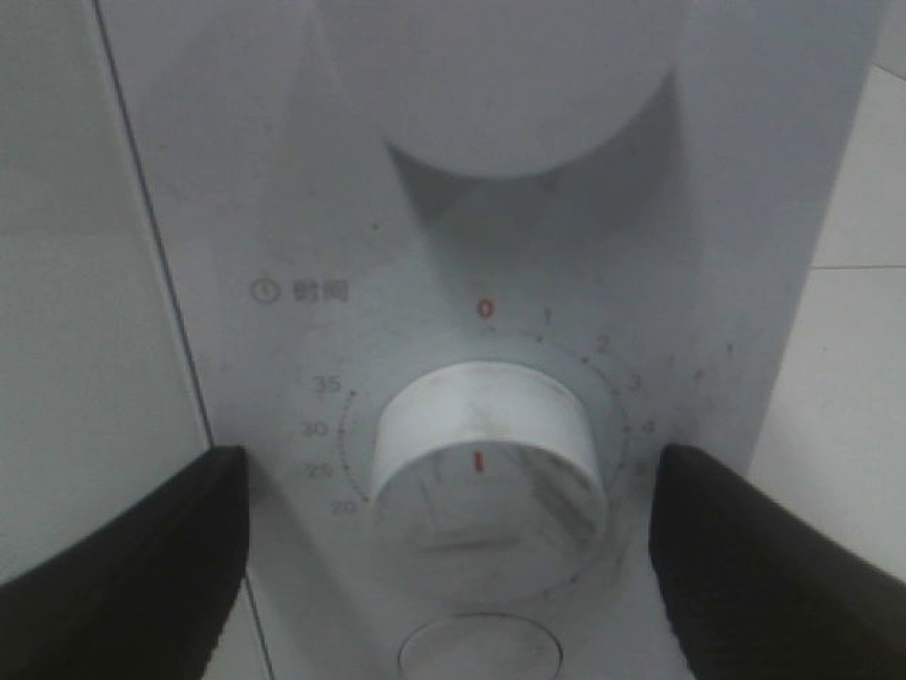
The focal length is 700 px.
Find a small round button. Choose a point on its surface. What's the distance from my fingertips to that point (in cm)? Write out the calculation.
Where the fingertips would meet: at (453, 496), depth ~ 12.0 cm
Small round button: at (476, 655), depth ~ 15.2 cm
Ahead = object depth - fingertip depth = 15.2 - 12.0 = 3.2 cm
Right of the fingertips ~ 0.5 cm
Down from the fingertips ~ 4.2 cm
Total distance = sqrt(ahead**2 + right**2 + down**2) = sqrt(3.2**2 + 0.5**2 + 4.2**2) = 5.3 cm
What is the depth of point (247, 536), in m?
0.117
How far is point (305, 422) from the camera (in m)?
0.117
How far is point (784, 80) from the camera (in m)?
0.088
